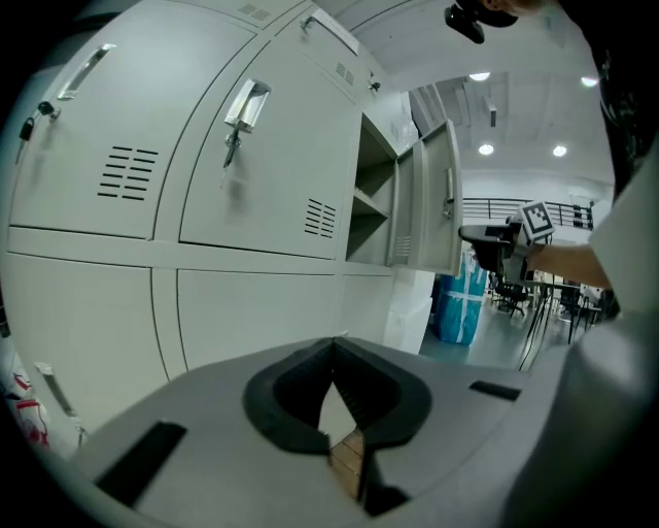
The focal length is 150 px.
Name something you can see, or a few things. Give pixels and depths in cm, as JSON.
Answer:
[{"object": "open door", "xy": [438, 197], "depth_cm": 33.1}]

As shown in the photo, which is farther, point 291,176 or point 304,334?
point 304,334

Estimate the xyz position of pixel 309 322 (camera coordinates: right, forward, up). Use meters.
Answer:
(-0.040, 0.286, -0.114)

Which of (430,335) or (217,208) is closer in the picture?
(217,208)

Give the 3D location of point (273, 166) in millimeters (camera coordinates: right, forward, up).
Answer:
(-84, 200, 143)

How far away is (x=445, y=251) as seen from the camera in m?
0.307

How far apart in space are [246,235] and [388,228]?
0.517 meters

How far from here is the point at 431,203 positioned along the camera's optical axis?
1.158 ft

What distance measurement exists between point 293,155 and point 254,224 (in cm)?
13.3

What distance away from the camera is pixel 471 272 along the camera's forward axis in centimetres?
114.7

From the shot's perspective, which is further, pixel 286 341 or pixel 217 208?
pixel 286 341

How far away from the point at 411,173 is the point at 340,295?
464mm

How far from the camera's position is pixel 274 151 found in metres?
0.196

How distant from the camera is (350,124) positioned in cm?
29.9

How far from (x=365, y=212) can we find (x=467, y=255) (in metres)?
1.288

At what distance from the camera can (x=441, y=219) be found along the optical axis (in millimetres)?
323

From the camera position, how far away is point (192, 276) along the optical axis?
0.148 meters

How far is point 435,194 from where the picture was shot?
0.341 m
